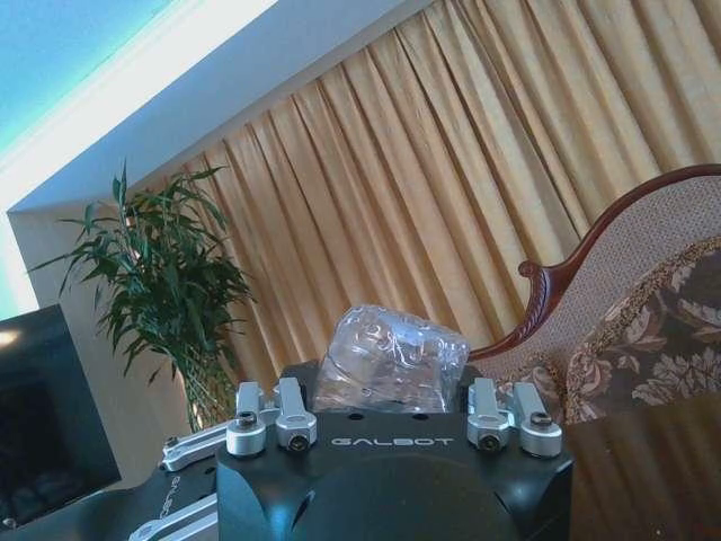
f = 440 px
(1) Let me know the depth of the surface at x=305, y=131. Give it in feet. Just the number.
Solution: 8.4
(2) From the camera, how far is the surface at x=612, y=52 (feet)? Just the number.
Solution: 6.5
(3) Depth check: is the surface at x=577, y=264 in front of the surface at x=477, y=282 from the camera's point of view?
Solution: Yes.
(4) Depth check: which is nearer the camera, the surface at x=560, y=150 or the surface at x=328, y=222?
Solution: surface at x=560, y=150
(5) Depth estimate for the surface at x=76, y=427, please. Give it in feet. Just the number.
Solution: 6.9
(6) The surface at x=577, y=264 and the surface at x=305, y=131: distance (feet)? Just the number.
Solution: 5.4
